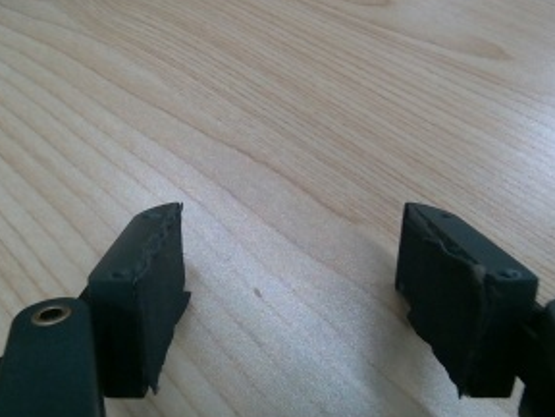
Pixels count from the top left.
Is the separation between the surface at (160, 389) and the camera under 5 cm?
no
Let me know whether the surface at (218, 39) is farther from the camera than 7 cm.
yes
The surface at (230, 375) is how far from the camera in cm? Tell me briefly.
Looks like 10 cm.
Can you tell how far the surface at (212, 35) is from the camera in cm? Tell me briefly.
Roughly 16 cm.
